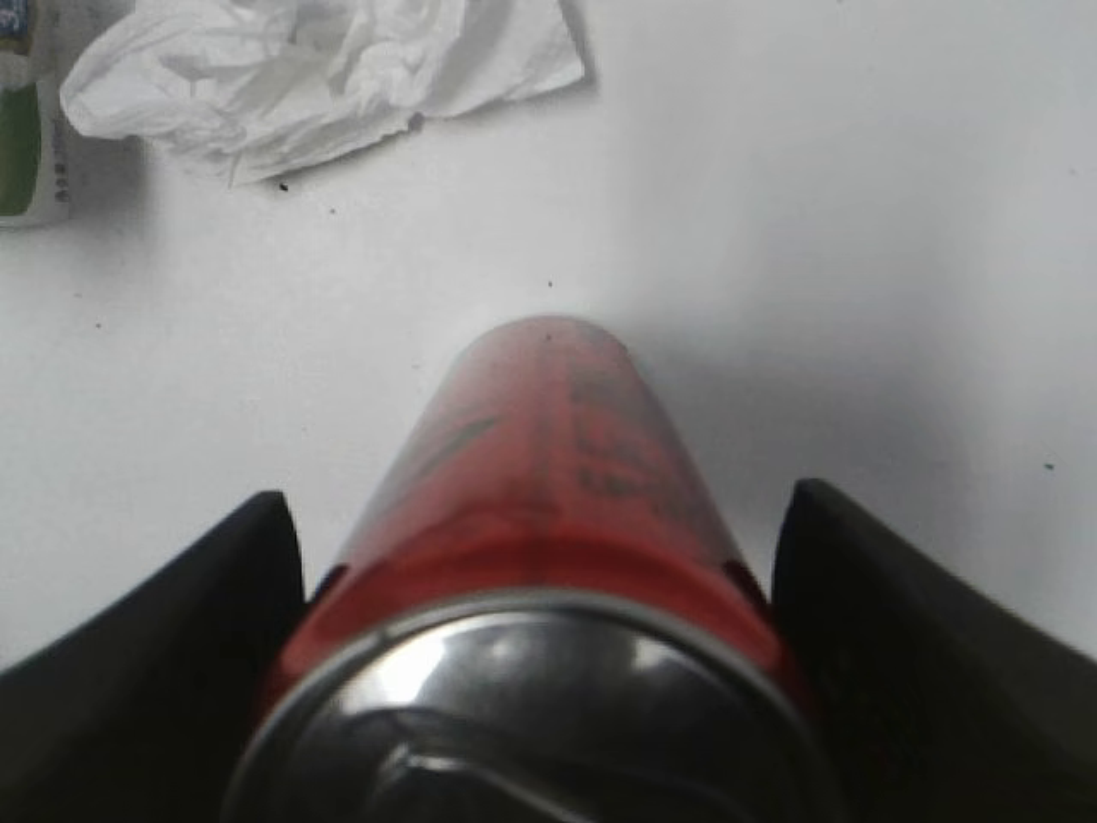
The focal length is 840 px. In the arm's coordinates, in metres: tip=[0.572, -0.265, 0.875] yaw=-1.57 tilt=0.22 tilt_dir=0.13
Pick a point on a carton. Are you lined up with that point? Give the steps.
Carton: at (31, 120)
Where the gripper would land: (544, 556)
Gap right in the image ≈ -0.112 m
Gap up in the image ≈ 0.067 m
Image right, in the arm's axes = (cos(yaw), sin(yaw)) = (cos(-1.57), sin(-1.57)) = (0.001, -1.000)
Image up, in the arm's axes = (-sin(yaw), cos(yaw)) = (1.000, 0.001)
Move = gap right × image right + gap up × image up = -0.112 × (0.001, -1.000) + 0.067 × (1.000, 0.001) = (0.067, 0.112) m
Goal = tip + move = (0.572, -0.265) + (0.067, 0.112) = (0.639, -0.153) m
Distance to move = √(0.067² + 0.112²) = 0.131 m
Lined up (within 0.02 m)? 0.131 ≥ 0.02, so no
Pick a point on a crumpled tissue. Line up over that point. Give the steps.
Crumpled tissue: at (328, 78)
Where the gripper would land: (544, 556)
Gap right in the image ≈ -0.045 m
Gap up in the image ≈ 0.075 m
Image right, in the arm's axes = (cos(yaw), sin(yaw)) = (cos(-1.57), sin(-1.57)) = (0.001, -1.000)
Image up, in the arm's axes = (-sin(yaw), cos(yaw)) = (1.000, 0.001)
Move = gap right × image right + gap up × image up = -0.045 × (0.001, -1.000) + 0.075 × (1.000, 0.001) = (0.075, 0.045) m
Goal = tip + move = (0.572, -0.265) + (0.075, 0.045) = (0.647, -0.220) m
Distance to move = √(0.075² + 0.045²) = 0.087 m
Lined up to begin with (within 0.02 m)? 0.087 ≥ 0.02, so no
